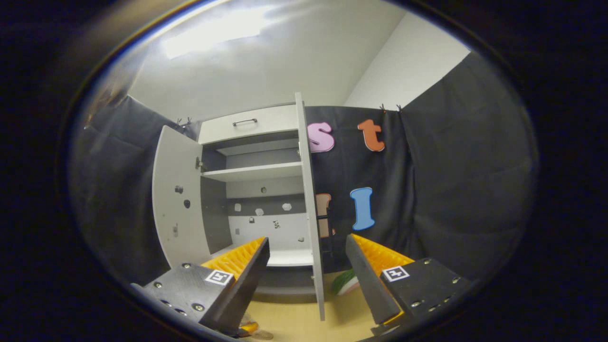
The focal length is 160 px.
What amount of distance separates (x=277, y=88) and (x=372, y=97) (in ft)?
4.75

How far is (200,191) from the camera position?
55.0 cm

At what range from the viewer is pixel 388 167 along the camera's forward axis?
96.9cm

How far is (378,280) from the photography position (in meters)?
0.06

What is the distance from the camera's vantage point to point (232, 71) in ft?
4.80

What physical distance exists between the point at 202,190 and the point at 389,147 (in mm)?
1206

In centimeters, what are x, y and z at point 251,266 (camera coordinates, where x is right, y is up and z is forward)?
(-3.9, -7.6, 8.8)

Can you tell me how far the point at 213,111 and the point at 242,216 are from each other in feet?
7.91

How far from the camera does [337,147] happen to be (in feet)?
3.15

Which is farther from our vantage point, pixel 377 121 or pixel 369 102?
pixel 369 102

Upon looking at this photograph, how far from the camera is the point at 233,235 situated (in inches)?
30.79

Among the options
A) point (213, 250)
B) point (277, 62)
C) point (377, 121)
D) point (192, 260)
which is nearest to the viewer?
point (192, 260)

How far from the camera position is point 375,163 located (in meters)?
0.97

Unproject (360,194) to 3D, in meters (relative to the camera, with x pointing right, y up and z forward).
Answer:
(0.356, -0.142, 0.910)

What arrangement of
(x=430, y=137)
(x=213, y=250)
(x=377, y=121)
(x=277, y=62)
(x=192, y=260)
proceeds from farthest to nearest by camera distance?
(x=277, y=62) > (x=377, y=121) > (x=430, y=137) > (x=213, y=250) > (x=192, y=260)

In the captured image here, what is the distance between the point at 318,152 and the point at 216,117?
0.64 m

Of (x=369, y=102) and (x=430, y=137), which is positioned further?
(x=369, y=102)

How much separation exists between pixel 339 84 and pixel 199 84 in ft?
7.49

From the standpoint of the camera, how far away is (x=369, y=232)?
2.810 feet

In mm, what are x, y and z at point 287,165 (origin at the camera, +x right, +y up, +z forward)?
(-66, 40, 569)

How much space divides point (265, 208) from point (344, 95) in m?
2.69

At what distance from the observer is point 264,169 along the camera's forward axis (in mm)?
607

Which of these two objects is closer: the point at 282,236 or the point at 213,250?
the point at 213,250
